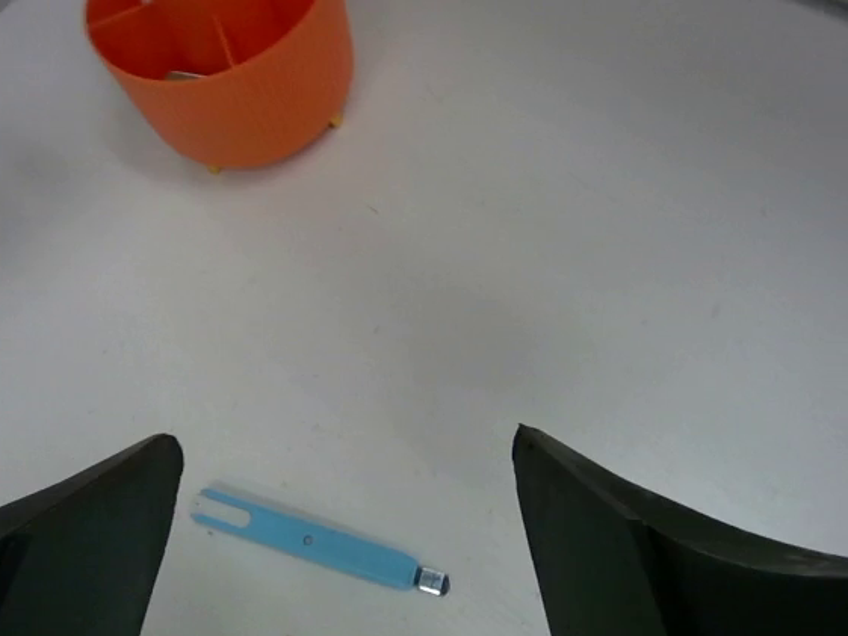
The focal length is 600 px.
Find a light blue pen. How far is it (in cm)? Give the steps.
Location: (315, 543)
Edges: (316, 563), (328, 527)
Size in the image = sqrt((328 - 316)**2 + (563 - 527)**2) = 38 px
True size ~ 1.9 cm
Depth = focal length * true size / size in the image = 600 * 1.9 / 38 = 30.0 cm
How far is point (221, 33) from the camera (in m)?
0.316
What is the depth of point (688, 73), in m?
0.365
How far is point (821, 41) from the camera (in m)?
0.356
